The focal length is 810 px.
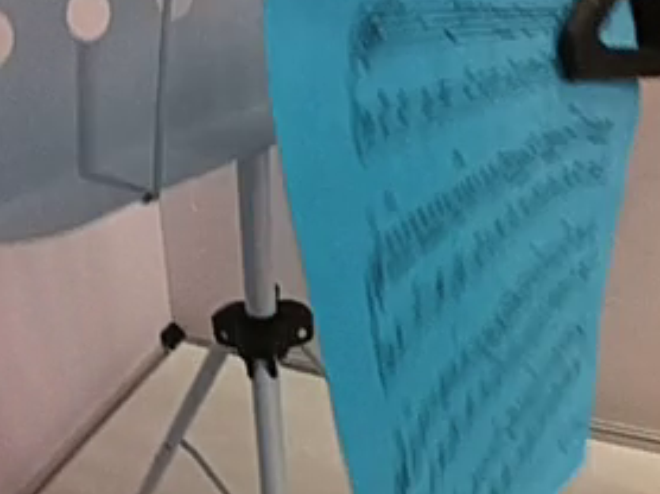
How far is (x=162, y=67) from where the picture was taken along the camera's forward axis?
1.024ft

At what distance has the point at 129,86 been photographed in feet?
0.983

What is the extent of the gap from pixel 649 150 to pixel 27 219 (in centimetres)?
60.7

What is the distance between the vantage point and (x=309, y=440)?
81.9cm

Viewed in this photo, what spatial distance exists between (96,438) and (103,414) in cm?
4.5

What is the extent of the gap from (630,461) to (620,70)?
0.648 metres

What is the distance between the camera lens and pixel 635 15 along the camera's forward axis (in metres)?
0.238

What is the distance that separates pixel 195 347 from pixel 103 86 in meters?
0.707

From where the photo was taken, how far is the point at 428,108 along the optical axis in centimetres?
14.1

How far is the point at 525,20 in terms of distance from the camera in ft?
0.587

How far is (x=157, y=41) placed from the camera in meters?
0.309

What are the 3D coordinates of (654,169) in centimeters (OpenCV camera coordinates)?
(30.5, -7.5, 71.9)

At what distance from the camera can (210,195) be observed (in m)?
0.913

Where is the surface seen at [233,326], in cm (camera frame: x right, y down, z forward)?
(-5.9, 4.8, 49.2)
